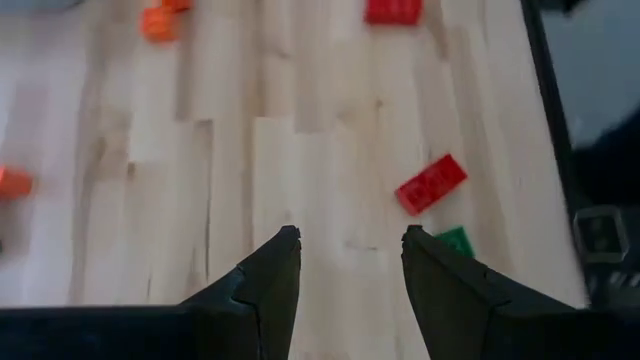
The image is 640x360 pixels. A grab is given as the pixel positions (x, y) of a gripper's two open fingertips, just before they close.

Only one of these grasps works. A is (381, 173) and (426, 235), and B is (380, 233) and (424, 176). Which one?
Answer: A

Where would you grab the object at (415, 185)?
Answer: [[410, 166], [444, 209]]

